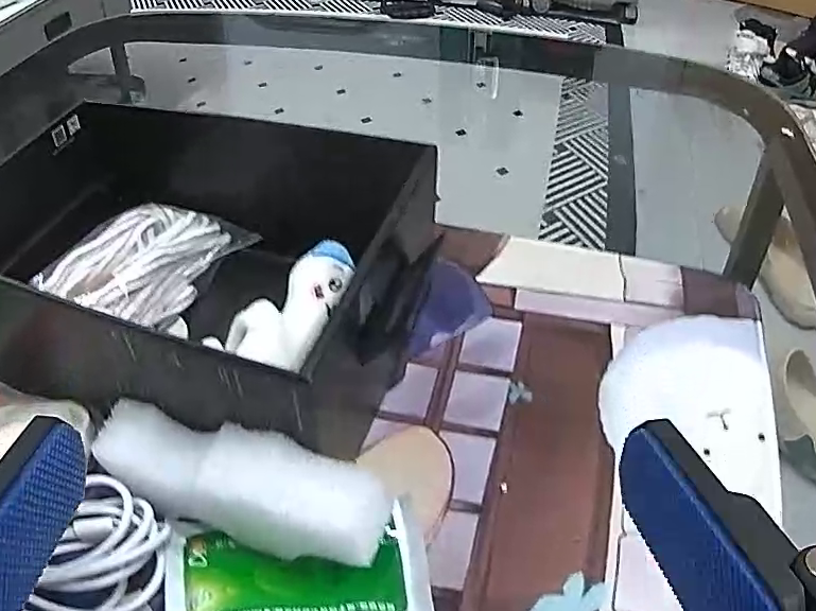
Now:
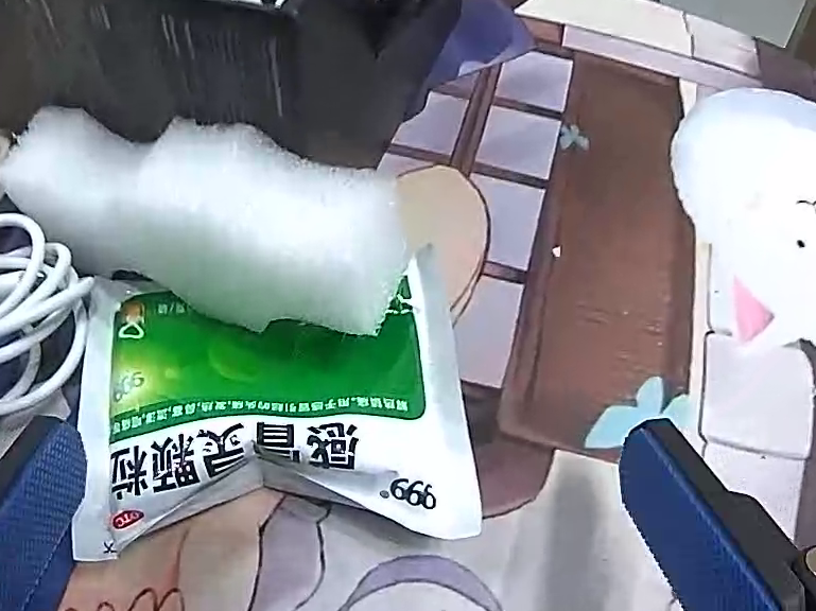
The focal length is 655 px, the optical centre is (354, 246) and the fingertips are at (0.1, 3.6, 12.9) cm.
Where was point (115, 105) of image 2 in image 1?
[177, 401]
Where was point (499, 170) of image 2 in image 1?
[461, 426]
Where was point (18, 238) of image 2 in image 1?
[107, 491]
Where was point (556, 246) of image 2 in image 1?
[504, 482]
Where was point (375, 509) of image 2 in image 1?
out of view
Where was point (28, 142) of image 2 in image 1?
[112, 426]
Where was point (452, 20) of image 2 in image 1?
[424, 300]
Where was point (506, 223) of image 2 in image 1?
[466, 468]
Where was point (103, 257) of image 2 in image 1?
[176, 511]
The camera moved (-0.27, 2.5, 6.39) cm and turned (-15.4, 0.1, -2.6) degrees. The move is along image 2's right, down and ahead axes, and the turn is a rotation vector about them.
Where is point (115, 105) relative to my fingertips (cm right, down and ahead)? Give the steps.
Match in image 1: (177, 401)
Lens distortion: too large to triangulate
Depth: about 13.5 cm
Right of the camera: about -5.3 cm
Down from the camera: about -3.1 cm
From the fingertips = (right, down, depth) - fingertips = (-5.3, -3.1, 13.5) - (0.1, 3.6, 12.9) = (-5.4, -6.7, 0.6) cm
Is that point where the fingertips would close? no
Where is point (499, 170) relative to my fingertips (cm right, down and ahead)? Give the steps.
Match in image 1: (461, 426)
Lens distortion: too large to triangulate
Depth: about 17.8 cm
Right of the camera = (x - centre x) * depth / focal length = (499 - 354) * 17.8 / 655 = 3.9 cm
Down from the camera = (y - centre y) * depth / focal length = (170 - 246) * 17.8 / 655 = -2.1 cm
From the fingertips = (right, down, depth) - fingertips = (3.9, -2.1, 17.8) - (0.1, 3.6, 12.9) = (3.8, -5.7, 4.9) cm
Is that point where the fingertips would close? no
